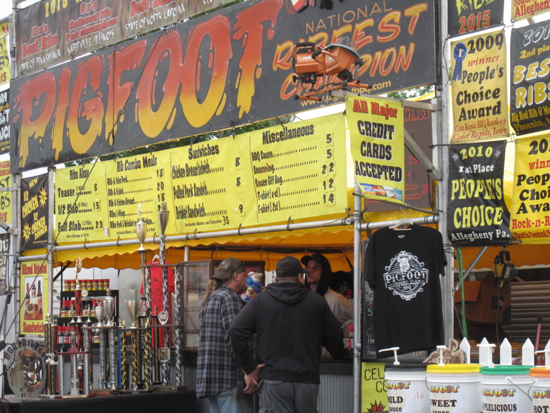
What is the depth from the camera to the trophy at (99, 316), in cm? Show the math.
Edge pixels: (98, 304), (100, 326)
Physical size across the line of sight: about 23.2 cm
Apparent size = sqrt((100 - 98)^2 + (326 - 304)^2) = 22 px
Focal length: about 1570 px
Depth = focal length * physical size / apparent size = 1570 * 23.2 / 22 = 1655.6 cm
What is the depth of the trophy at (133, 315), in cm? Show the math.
Edge pixels: (132, 299), (133, 327)
Physical size across the line of sight: about 28.9 cm
Apparent size = sqrt((133 - 132)^2 + (327 - 299)^2) = 28 px
Depth = focal length * physical size / apparent size = 1570 * 28.9 / 28 = 1620.5 cm
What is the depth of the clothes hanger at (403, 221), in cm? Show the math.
Edge pixels: (408, 205), (389, 228)
Physical size across the line of sight: about 24.3 cm
Apparent size = sqrt((408 - 389)^2 + (228 - 205)^2) = 30 px
Depth = focal length * physical size / apparent size = 1570 * 24.3 / 30 = 1271.7 cm
